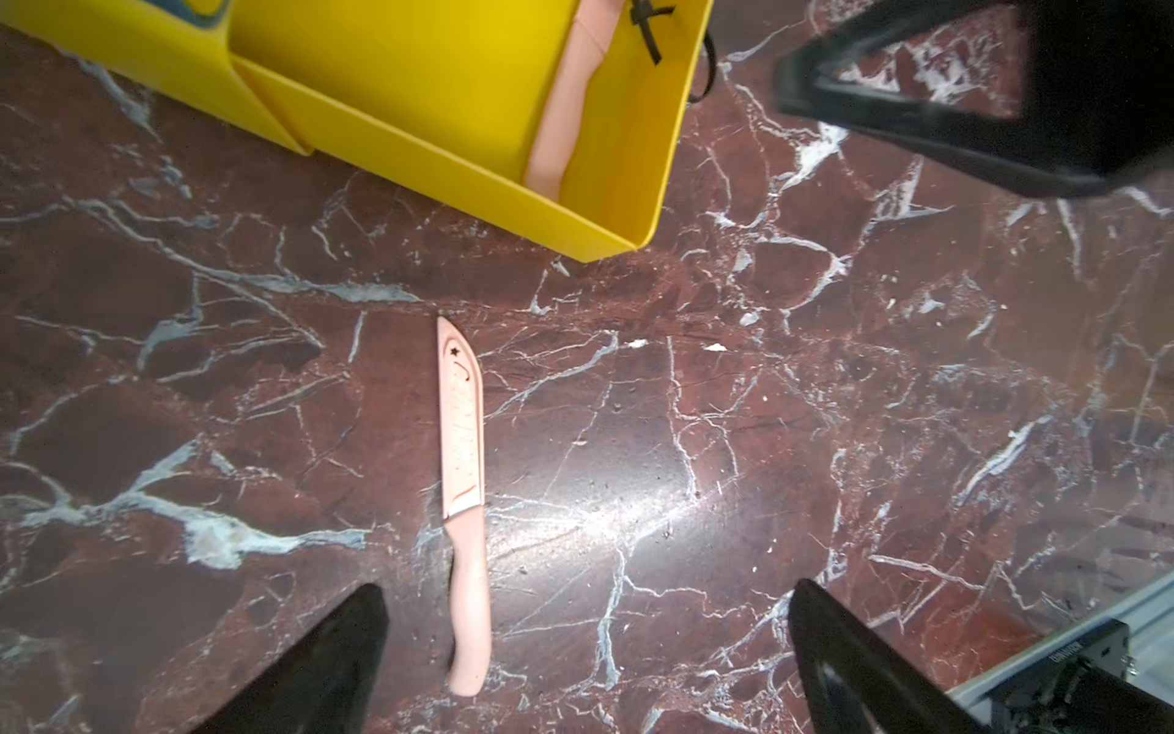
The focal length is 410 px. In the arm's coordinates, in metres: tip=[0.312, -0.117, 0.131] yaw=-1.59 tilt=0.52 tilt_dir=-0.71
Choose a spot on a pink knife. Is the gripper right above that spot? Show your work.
Pink knife: pixel (462, 408)
Spot straight below the gripper: (506, 456)
Gap right in the picture ≈ -0.020 m
Gap up in the picture ≈ 0.025 m
Picture right, in the arm's axes = (cos(yaw), sin(yaw)) = (cos(-1.59), sin(-1.59)) = (-0.019, -1.000)
Picture up, in the arm's axes = (-sin(yaw), cos(yaw)) = (1.000, -0.019)
Move = gap right * picture right + gap up * picture up = -0.020 * (-0.019, -1.000) + 0.025 * (1.000, -0.019) = (0.025, 0.020) m
Goal = tip + move = (0.312, -0.117) + (0.025, 0.020) = (0.337, -0.097) m
Distance to move = sqrt(0.025^2 + 0.020^2) = 0.032 m
Lined up (within 0.02 m)? 0.032 >= 0.02, so no
